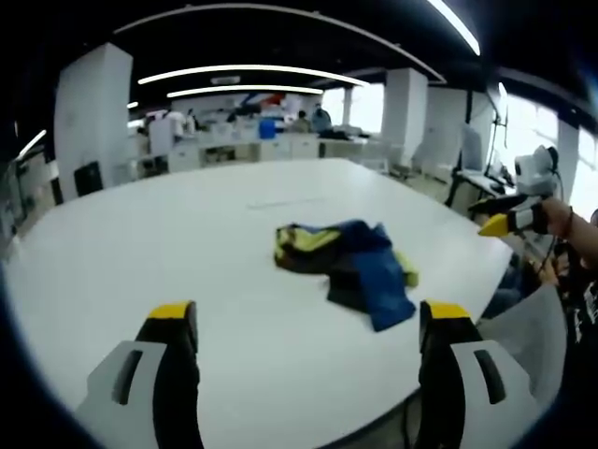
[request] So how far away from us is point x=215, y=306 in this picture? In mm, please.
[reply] 265 millimeters.
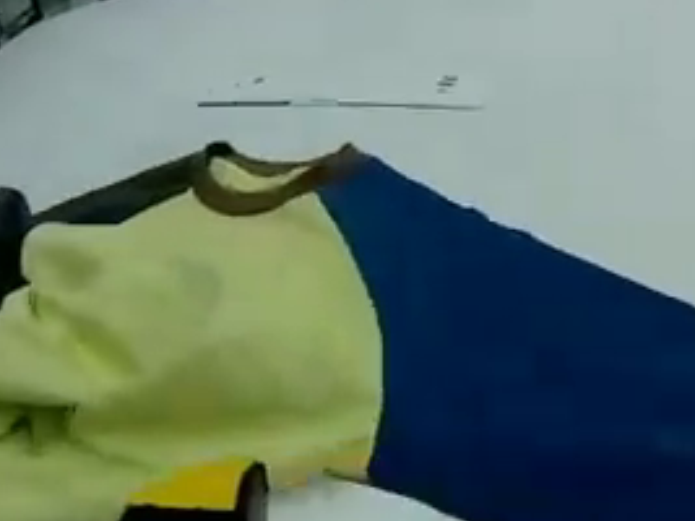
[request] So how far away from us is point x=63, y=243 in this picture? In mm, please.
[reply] 338 millimeters.
